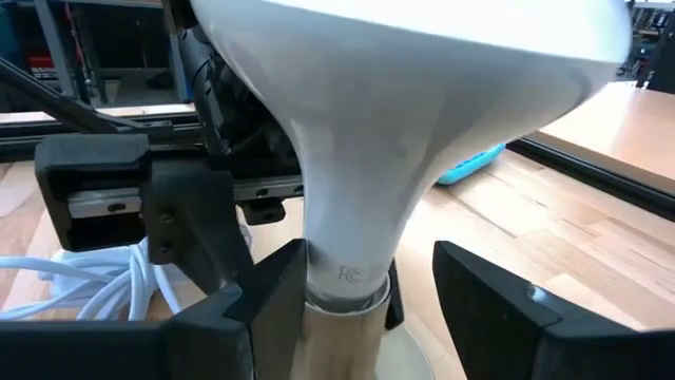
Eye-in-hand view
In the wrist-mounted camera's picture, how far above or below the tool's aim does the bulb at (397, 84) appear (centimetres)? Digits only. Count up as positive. 5
